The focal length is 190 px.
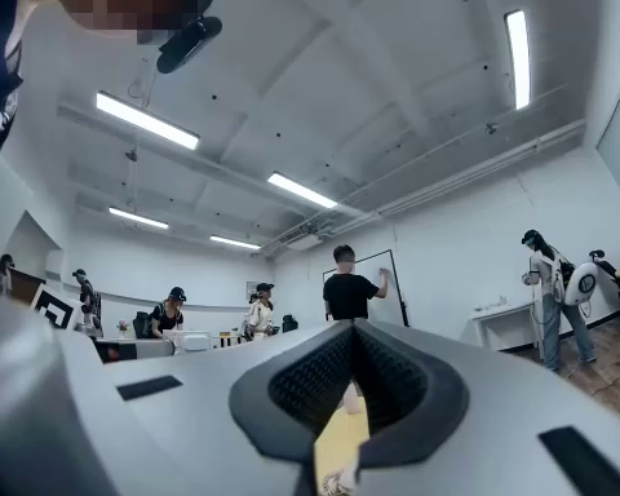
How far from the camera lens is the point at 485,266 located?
2.258m

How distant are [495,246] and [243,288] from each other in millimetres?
6300

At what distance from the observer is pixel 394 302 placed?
6.166ft

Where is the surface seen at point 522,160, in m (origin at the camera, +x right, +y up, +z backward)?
(3.418, 1.371, -1.817)

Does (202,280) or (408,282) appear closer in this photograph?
(408,282)

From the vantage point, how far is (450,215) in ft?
9.184

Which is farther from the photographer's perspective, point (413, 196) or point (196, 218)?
point (196, 218)

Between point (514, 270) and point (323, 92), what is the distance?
3831mm

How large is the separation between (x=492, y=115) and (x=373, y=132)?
89.84 inches

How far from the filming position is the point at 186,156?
3.095 m

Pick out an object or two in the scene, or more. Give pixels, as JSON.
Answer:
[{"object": "table", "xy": [337, 448]}]

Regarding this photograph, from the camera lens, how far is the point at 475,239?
95.09 inches

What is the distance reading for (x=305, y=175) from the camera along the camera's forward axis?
379.1 centimetres

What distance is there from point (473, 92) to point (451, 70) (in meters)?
0.606

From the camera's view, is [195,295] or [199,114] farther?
[195,295]

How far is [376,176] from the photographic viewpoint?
12.621 ft

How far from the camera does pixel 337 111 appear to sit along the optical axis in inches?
98.63

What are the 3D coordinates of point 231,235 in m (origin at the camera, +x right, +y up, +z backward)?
(-2.105, 0.301, -5.257)
